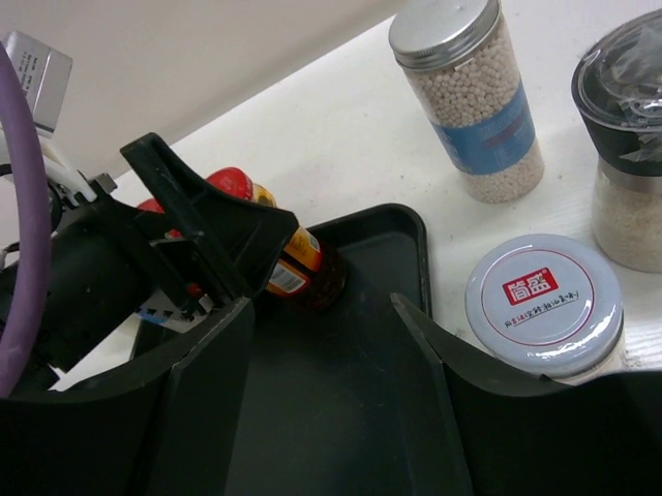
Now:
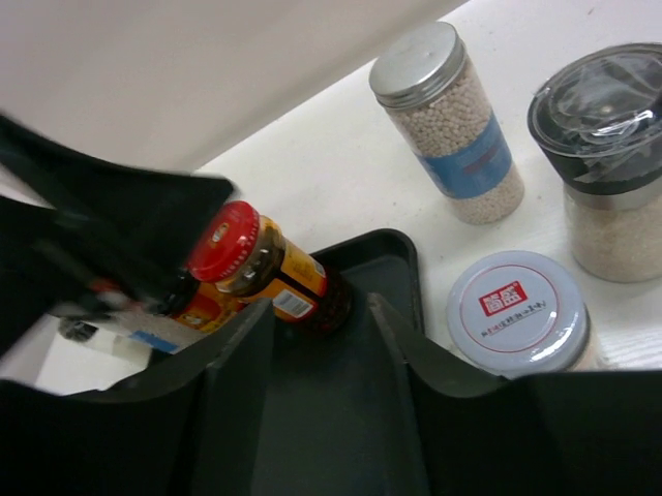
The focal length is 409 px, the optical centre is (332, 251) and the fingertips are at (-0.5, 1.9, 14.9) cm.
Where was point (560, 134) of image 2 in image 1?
[607, 105]
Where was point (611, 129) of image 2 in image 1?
out of view
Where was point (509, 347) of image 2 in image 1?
[536, 340]
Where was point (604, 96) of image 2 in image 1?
out of view
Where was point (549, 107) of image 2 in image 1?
[600, 73]
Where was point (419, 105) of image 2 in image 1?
[444, 67]
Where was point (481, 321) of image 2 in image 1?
[505, 310]
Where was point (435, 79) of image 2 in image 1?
[465, 37]
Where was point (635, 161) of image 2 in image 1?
out of view
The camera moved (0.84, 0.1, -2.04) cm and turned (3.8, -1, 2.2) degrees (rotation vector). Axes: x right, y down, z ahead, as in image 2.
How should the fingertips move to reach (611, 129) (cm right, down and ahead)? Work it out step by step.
Same point in image 1: out of view, so can't triangulate
Estimated depth ≈ 16.5 cm
Right of the camera ≈ 11.5 cm
Down from the camera ≈ -5.0 cm
Offset = (right, down, depth) - fingertips = (11.5, -5.0, 16.5) - (-0.5, 1.9, 14.9) = (12.0, -6.9, 1.6) cm
Would closing now pinch that exact spot? no
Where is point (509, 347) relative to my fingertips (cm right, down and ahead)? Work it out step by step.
Same point in image 1: (536, 340)
Lens distortion: small
Corrected for the turn = (536, 340) rotated by (-3.8, 1, -2.2) degrees = (552, 362)
Disparity in x = 552 - 509 = 43 px
Pixels from centre = 552 - 332 = 220 px
Depth = (focal length · move right - pixels from centre · move ahead) / disparity = (409 · 0.84 - 220 · (-2.04)) / 43 = (343.56 - (-448.8)) / 43 = 792.36 / 43 = 18.4 cm
Right of the camera = (x - centre x) · depth / focal length = (509 - 332) · 18.4 / 409 = 8.0 cm
Down from the camera = (y - centre y) · depth / focal length = (347 - 251) · 18.4 / 409 = 4.3 cm
Offset = (right, down, depth) - fingertips = (8.0, 4.3, 18.4) - (-0.5, 1.9, 14.9) = (8.5, 2.4, 3.5) cm
Would closing now pinch that exact spot? no
